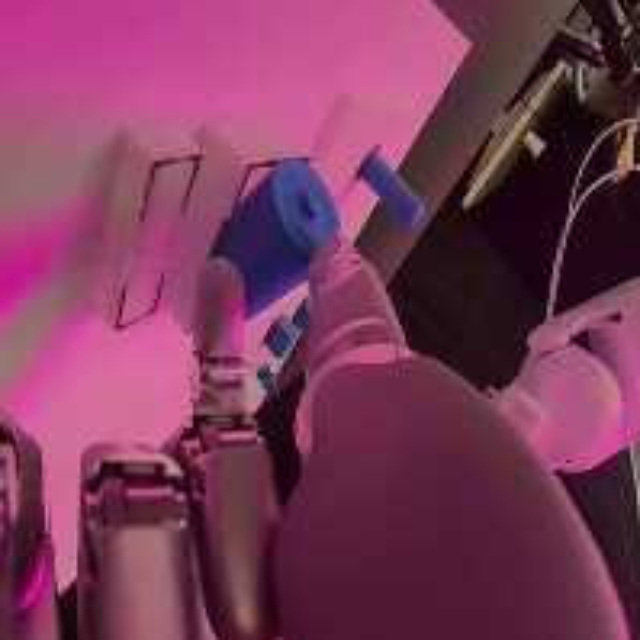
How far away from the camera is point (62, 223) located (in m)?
0.11

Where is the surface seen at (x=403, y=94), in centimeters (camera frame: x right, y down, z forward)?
(5.2, -11.2, 25.6)

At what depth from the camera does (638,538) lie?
207.0 cm

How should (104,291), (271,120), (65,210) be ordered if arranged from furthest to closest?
(271,120) > (104,291) > (65,210)

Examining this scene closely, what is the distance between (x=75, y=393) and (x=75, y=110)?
0.337 feet

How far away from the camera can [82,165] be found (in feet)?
0.33

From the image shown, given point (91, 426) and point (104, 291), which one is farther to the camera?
point (91, 426)

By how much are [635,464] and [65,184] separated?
3.41 meters

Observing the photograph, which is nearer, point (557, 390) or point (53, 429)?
point (53, 429)

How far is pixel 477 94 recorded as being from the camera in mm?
424

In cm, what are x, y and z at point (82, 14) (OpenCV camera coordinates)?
(-4.9, -5.4, 7.7)

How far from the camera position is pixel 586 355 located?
1.106 feet

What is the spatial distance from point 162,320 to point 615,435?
1.199ft

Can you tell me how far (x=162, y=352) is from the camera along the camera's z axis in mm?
204

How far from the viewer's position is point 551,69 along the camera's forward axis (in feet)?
4.54

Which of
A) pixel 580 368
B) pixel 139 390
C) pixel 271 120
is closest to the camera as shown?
pixel 271 120

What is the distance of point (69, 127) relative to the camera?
91 millimetres

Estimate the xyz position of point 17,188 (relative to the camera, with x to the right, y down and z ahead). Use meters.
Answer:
(-0.071, -0.028, 0.087)

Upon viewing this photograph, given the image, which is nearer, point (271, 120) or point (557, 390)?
point (271, 120)

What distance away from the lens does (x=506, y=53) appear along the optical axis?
413 millimetres

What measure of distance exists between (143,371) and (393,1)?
0.18 m

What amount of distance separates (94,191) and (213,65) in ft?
0.15

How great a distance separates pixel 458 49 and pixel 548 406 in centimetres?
23.7
